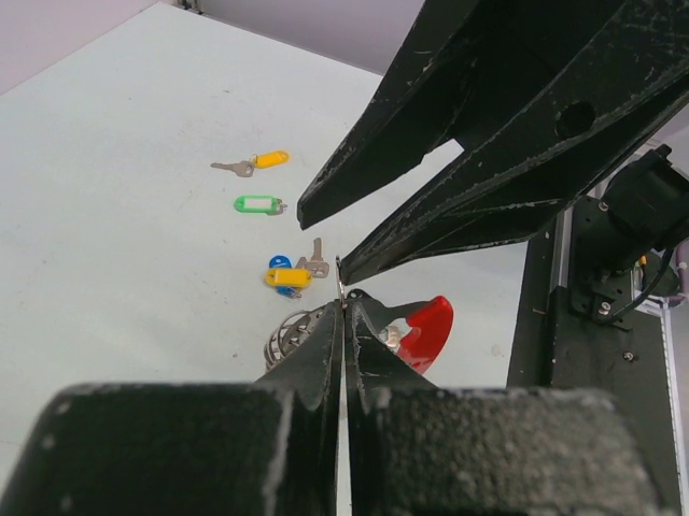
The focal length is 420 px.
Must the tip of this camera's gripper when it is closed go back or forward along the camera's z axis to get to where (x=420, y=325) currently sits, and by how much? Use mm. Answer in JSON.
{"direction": "forward", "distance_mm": 50}

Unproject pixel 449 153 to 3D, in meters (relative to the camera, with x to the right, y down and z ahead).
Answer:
(0.143, -0.153, 0.592)

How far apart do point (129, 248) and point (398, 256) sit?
0.378 m

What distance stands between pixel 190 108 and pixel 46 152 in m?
0.181

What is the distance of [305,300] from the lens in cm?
42.7

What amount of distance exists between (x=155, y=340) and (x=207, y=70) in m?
0.440

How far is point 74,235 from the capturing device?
1.418 feet

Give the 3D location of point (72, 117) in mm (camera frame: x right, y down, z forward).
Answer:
(-351, -183, 530)

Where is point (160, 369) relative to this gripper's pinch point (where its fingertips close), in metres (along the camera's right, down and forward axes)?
(-0.163, 0.077, 0.218)

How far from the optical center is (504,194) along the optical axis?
139 mm

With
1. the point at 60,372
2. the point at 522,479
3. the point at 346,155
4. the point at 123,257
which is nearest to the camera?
the point at 522,479

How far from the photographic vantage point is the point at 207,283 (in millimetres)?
423

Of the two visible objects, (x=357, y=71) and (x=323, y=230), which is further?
(x=357, y=71)

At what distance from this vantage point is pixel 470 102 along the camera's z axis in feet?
0.499

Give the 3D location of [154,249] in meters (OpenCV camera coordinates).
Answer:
(-0.202, -0.012, 0.437)

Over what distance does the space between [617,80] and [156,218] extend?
1.486 feet

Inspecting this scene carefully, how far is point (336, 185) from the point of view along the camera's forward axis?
143 mm

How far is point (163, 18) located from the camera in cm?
69.5

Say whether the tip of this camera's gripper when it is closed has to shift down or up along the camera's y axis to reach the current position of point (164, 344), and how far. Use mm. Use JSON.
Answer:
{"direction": "down", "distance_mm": 58}

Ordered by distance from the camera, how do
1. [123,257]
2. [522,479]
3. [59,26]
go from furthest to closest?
[59,26] > [123,257] > [522,479]

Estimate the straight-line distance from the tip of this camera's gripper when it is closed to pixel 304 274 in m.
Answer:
0.289

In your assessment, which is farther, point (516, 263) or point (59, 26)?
point (59, 26)

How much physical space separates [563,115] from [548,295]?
429 mm

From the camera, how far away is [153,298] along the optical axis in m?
0.405

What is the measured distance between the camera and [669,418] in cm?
40.7

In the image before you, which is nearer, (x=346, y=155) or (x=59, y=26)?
(x=346, y=155)

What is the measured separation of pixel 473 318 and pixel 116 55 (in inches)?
24.65
